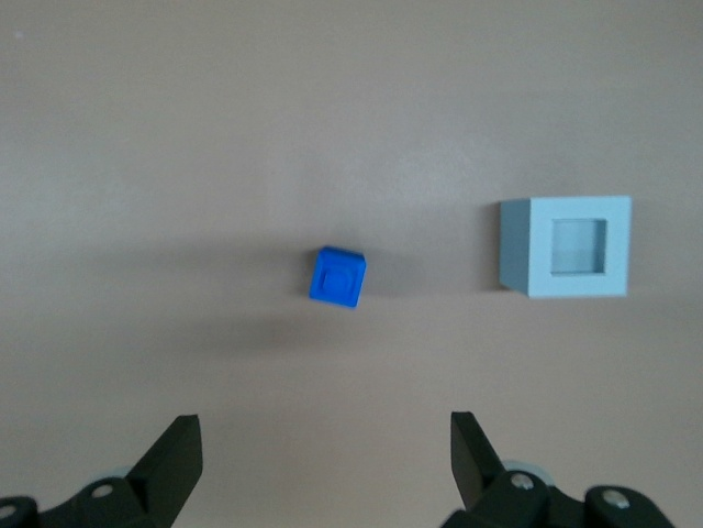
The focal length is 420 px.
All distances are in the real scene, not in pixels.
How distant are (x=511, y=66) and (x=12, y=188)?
1.780ft

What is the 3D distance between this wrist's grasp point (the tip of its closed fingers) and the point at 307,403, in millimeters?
339

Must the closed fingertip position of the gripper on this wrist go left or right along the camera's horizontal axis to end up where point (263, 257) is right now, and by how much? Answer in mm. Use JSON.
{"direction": "left", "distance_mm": 91}

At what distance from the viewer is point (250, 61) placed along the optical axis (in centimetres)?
43.6

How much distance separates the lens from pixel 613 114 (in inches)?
17.47

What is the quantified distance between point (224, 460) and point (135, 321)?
0.611 feet

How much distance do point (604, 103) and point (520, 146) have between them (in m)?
0.10

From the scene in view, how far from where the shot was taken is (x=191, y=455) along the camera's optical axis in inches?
5.10

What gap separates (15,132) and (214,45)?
0.23 m

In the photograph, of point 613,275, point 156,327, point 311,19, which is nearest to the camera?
point 613,275

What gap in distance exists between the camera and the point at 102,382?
0.47 metres

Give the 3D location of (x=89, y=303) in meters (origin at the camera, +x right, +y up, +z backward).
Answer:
(-0.293, -0.042, -0.461)

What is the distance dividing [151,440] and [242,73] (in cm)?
41.7

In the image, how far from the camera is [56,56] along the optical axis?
433 mm

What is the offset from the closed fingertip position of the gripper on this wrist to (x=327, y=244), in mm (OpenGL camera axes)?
(-21, 75, -301)

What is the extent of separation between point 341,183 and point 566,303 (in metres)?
0.28

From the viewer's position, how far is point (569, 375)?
0.47 m

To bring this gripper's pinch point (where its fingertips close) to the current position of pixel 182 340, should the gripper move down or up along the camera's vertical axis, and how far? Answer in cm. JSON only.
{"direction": "down", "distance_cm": 3.0}

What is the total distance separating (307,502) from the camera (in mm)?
487

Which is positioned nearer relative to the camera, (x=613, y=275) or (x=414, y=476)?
(x=613, y=275)

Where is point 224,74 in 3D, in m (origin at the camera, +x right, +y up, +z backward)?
(-0.137, 0.198, -0.437)

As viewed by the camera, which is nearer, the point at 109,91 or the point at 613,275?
the point at 613,275

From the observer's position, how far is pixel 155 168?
44.6 centimetres

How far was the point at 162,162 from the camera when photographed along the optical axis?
0.45m

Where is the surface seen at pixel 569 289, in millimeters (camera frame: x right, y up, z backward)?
(194, -23, -384)

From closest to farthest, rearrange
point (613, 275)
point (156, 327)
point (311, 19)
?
point (613, 275) < point (311, 19) < point (156, 327)
